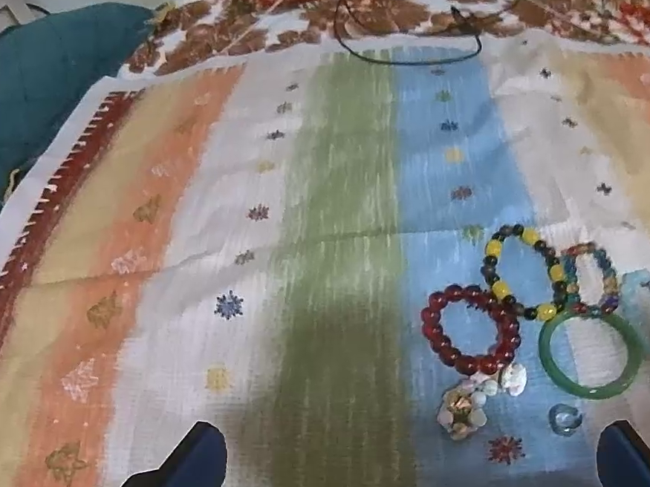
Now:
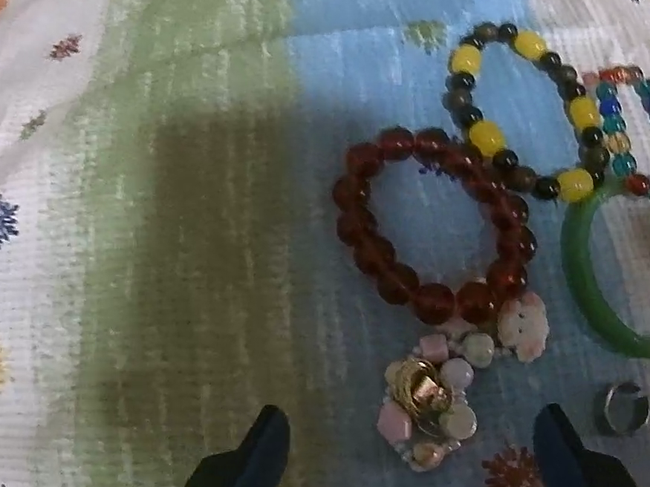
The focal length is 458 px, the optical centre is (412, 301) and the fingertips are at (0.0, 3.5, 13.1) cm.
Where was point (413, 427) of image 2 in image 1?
[454, 419]
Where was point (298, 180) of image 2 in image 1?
[405, 307]
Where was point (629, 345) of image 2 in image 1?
[575, 391]
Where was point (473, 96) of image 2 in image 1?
[496, 268]
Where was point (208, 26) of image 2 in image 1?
[353, 219]
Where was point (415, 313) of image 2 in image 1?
[458, 370]
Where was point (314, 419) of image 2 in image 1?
[407, 413]
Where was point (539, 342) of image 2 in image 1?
[521, 386]
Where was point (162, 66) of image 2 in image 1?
[330, 240]
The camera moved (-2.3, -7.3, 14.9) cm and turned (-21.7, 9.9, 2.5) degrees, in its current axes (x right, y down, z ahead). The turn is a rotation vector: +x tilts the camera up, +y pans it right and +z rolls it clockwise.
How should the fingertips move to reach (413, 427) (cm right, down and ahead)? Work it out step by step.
In image 1: (454, 419)
Lens distortion: small
With the camera's turn undone = (454, 419) rotated by (21.7, -9.9, -2.5) degrees = (375, 242)
Parallax in y = 242 - 427 = -185 px
Pixels from centre = 242 - 301 = -59 px
Depth = (focal length × move down - pixels from centre × move ahead) / parallax = (458 × (-7.3) - (-59) × 14.9) / (-185) = (-3343.4 - (-879.1)) / (-185) = -2464.3 / (-185) = 13.3 cm
Right of the camera = (x - centre x) × depth / focal length = (413 - 412) × 13.3 / 458 = 0.0 cm
Down from the camera = (y - centre y) × depth / focal length = (427 - 301) × 13.3 / 458 = 3.7 cm
From the fingertips = (right, down, depth) - fingertips = (0.0, 3.7, 13.3) - (0.0, 3.5, 13.1) = (0.0, 0.2, 0.2) cm
Between the fingers? yes
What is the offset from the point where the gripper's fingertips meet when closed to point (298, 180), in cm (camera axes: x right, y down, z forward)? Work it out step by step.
In image 1: (405, 307)
Lens distortion: too large to triangulate
Estimated depth ≈ 15.4 cm
Right of the camera ≈ -4.0 cm
Down from the camera ≈ -4.3 cm
From the fingertips = (right, down, depth) - fingertips = (-4.0, -4.3, 15.4) - (0.0, 3.5, 13.1) = (-4.0, -7.8, 2.3) cm
Between the fingers? no
